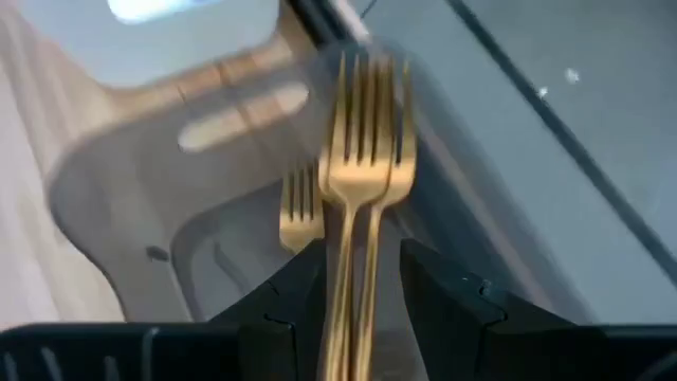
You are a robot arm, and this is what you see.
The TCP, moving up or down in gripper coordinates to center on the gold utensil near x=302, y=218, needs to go 20 mm down.
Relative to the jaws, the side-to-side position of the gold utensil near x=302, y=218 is 29 mm to the left.
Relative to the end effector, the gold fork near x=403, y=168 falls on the right.
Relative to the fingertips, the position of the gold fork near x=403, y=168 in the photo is higher.
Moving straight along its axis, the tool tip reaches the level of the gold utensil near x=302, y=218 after 68 mm.
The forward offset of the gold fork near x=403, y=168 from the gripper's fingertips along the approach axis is 45 mm.
